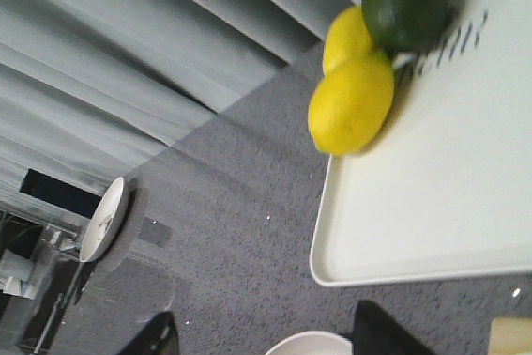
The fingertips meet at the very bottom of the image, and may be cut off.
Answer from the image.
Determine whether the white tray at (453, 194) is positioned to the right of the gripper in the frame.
yes
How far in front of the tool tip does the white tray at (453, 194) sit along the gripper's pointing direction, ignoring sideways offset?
189 mm
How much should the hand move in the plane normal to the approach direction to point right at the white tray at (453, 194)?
right by 121 mm; down by 23 mm
